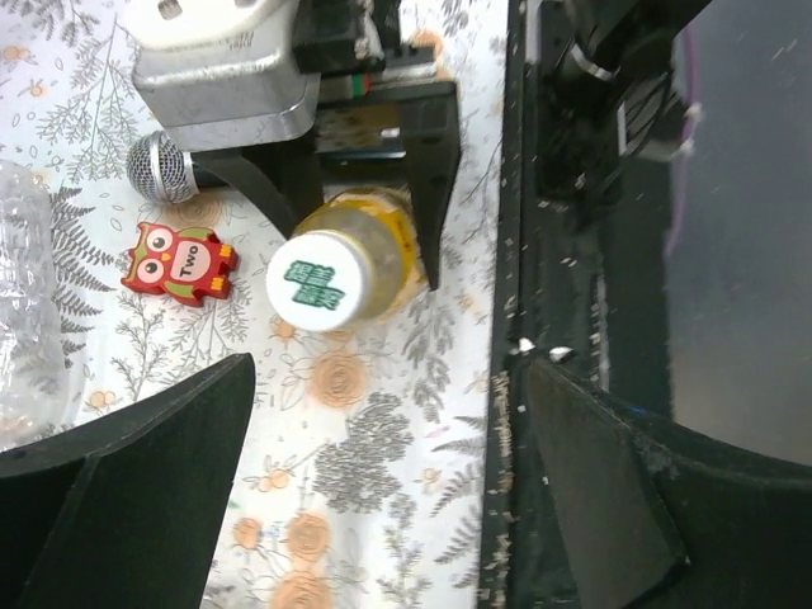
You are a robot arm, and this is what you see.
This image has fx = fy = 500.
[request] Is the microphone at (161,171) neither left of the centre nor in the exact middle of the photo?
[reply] No.
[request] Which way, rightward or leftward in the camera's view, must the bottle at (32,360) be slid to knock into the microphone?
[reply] Rightward.
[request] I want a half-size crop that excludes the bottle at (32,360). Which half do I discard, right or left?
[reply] Left.
